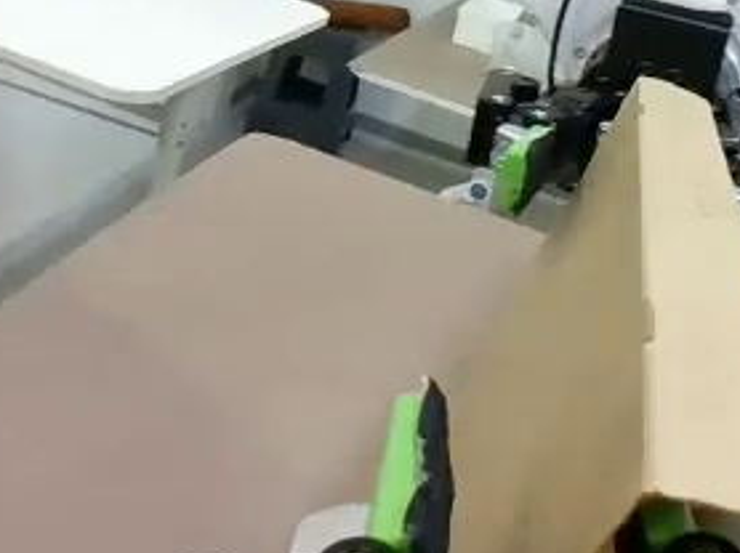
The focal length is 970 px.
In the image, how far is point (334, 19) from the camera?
2.960 metres

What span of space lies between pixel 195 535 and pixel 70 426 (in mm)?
92

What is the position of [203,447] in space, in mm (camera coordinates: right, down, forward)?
(-88, 91, 497)

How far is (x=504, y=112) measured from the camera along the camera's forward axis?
1.188ft

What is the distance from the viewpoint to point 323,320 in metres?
0.637

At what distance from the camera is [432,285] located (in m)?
0.717

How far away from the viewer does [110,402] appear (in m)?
0.506

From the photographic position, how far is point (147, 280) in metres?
0.619

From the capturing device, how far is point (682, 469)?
0.127 m

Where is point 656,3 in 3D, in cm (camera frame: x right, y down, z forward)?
(12.6, -11.9, 39.9)

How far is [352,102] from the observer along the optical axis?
2.955 metres

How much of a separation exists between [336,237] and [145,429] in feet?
0.937

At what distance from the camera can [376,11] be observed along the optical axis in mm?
2993

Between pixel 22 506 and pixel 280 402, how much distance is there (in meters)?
0.171

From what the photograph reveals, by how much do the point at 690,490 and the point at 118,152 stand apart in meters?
2.471

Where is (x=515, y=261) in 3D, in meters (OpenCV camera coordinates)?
(0.118, -0.011, 0.785)

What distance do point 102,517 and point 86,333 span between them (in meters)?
0.147
